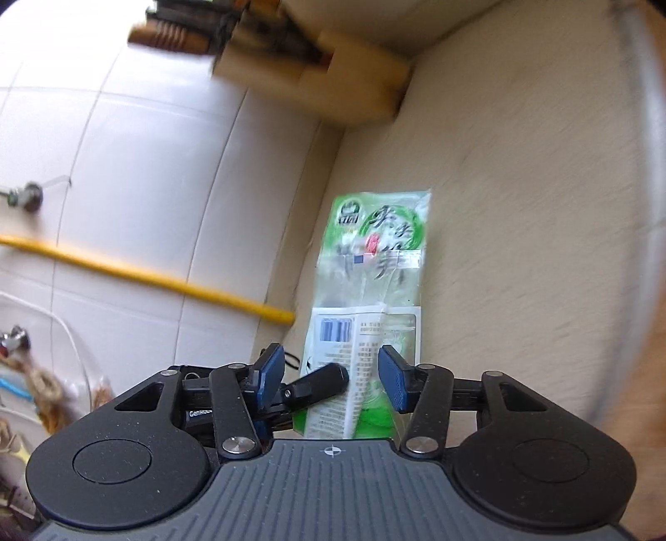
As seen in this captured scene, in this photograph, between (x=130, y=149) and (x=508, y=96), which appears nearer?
(x=508, y=96)

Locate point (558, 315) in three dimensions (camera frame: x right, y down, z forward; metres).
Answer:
(0.094, 0.014, 0.106)

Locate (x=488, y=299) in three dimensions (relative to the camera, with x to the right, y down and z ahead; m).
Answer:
(0.079, 0.009, 0.147)

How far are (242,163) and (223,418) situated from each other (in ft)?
1.43

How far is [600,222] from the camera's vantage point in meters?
0.09

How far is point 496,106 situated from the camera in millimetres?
160

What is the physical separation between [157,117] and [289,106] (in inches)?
8.13

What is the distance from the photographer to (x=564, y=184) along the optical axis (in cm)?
11.1

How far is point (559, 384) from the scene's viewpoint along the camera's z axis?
0.10 m

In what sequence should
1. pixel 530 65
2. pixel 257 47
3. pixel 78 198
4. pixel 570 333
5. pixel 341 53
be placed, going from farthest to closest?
pixel 78 198
pixel 341 53
pixel 257 47
pixel 530 65
pixel 570 333

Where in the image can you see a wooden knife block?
(333, 62)

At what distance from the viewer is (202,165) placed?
1.351 feet

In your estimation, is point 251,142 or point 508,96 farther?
point 251,142

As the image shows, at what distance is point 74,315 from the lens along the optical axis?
0.38m

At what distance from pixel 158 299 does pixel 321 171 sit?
32.2 centimetres

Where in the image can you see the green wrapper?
(370, 299)

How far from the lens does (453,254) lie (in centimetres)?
18.0

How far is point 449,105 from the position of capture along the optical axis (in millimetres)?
210

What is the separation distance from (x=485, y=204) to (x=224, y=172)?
1.256 feet
